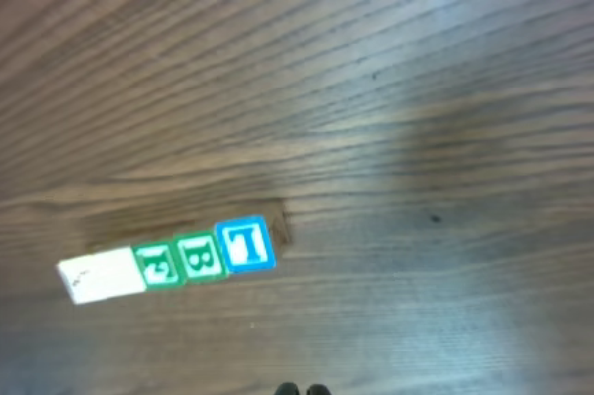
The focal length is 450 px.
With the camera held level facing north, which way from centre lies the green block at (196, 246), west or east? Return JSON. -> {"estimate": "west"}
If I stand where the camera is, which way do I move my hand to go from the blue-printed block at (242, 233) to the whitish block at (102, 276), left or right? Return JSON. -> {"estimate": "left"}
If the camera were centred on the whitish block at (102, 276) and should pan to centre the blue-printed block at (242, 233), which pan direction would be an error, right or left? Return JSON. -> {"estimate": "left"}
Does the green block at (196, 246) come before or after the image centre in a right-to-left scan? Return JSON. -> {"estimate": "after"}
